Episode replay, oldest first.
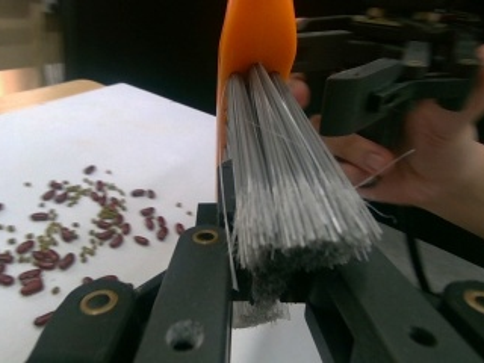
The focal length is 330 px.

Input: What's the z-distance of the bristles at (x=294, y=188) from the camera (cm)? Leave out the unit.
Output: 7.0
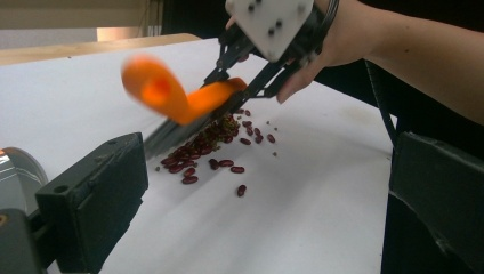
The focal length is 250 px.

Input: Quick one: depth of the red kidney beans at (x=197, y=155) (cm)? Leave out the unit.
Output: 27.9
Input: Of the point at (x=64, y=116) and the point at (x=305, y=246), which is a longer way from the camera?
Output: point at (x=64, y=116)
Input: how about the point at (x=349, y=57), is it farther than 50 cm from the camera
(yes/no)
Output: no
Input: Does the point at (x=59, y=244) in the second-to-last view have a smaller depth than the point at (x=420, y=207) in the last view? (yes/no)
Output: no
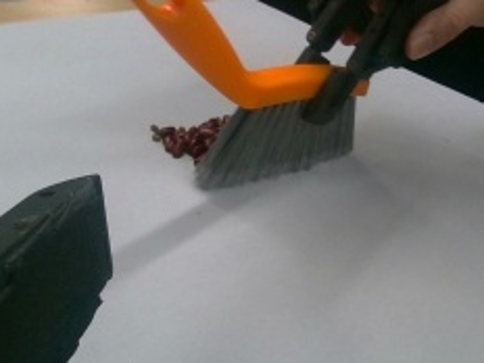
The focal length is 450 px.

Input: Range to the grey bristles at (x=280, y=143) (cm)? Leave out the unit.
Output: 31.2
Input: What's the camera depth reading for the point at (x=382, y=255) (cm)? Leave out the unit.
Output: 27.8
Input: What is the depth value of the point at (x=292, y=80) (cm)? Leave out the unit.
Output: 27.6
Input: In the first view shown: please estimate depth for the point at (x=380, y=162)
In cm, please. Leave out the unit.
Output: 20.8
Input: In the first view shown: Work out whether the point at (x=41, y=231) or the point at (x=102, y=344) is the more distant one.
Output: point at (x=41, y=231)
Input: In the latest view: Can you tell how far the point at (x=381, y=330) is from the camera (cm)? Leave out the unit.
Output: 23.0
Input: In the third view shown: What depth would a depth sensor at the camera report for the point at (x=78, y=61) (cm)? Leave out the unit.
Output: 40.5
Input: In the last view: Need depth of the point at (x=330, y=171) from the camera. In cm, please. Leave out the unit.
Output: 34.5
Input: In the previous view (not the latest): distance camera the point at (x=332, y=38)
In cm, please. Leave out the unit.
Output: 24.2
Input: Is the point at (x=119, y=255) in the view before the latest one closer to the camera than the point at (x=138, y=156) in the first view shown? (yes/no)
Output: yes
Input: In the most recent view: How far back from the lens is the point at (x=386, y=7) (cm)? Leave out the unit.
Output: 25.7
